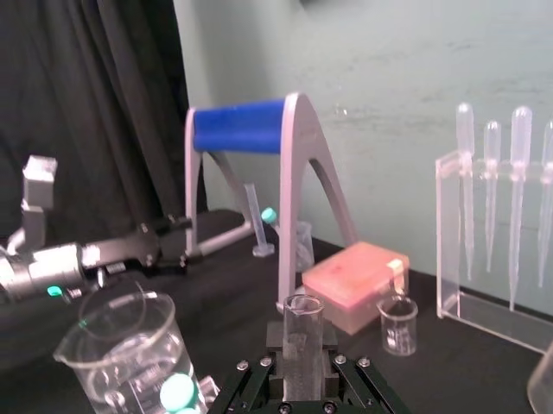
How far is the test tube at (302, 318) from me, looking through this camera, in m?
0.149 m
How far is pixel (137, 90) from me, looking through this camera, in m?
0.905 m
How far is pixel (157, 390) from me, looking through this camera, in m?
0.280 m
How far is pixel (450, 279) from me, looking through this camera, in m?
0.400 m
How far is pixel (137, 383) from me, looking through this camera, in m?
0.271 m
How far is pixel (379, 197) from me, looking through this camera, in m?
0.849 m
